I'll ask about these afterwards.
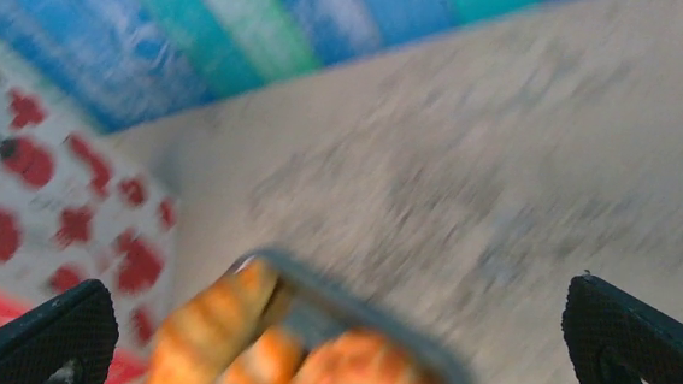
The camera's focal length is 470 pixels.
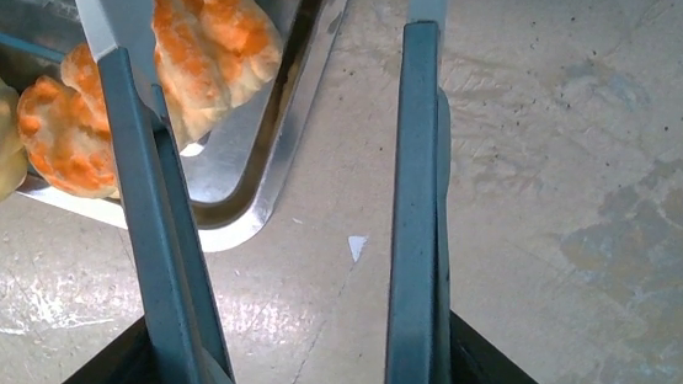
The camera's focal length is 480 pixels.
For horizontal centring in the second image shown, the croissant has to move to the right.
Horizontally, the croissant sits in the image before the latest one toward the left.
